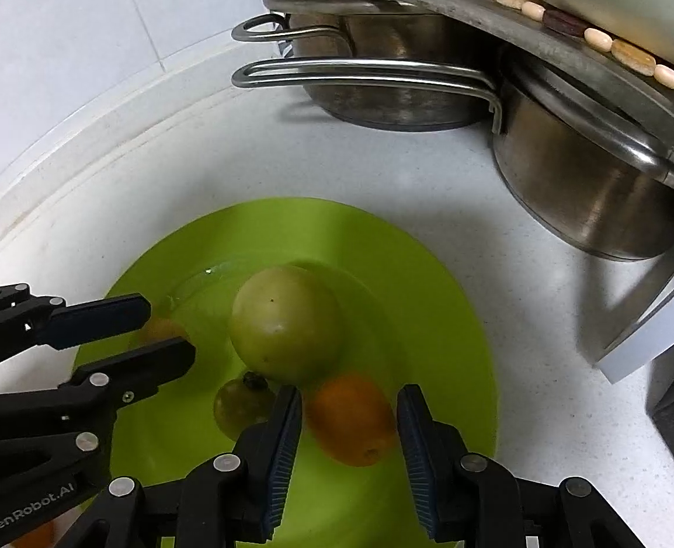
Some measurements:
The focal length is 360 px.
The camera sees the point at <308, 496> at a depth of 13.0 centimetres.
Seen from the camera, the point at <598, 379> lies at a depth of 13.9 centimetres.
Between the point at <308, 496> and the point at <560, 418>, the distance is 11.9 centimetres.
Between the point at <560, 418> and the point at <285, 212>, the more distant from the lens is the point at <285, 212>.
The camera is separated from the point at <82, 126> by 29.0 centimetres.
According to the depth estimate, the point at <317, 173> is 24.2 centimetres from the camera.
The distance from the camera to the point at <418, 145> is 24.5 centimetres.
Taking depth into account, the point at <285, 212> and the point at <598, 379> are 19.0 centimetres apart.
